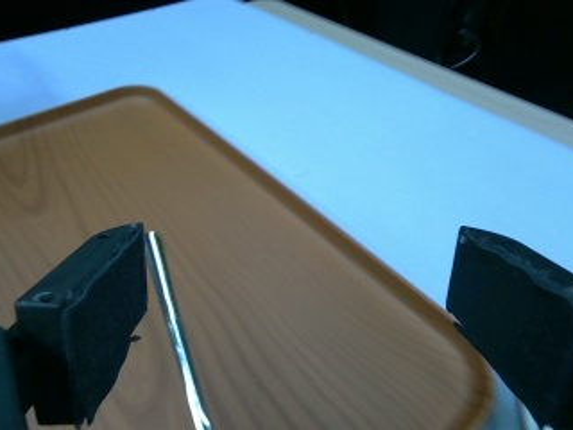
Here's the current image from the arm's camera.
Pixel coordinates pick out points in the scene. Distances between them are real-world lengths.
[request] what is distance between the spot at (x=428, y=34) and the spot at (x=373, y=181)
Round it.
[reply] About 126cm
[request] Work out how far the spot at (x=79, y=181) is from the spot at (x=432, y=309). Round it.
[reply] About 26cm
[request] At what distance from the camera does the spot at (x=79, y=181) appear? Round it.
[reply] About 29cm
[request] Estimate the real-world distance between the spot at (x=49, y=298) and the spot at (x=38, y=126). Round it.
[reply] About 34cm
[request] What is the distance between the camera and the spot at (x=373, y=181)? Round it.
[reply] About 31cm
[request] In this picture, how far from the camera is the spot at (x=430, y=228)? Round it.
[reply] About 28cm
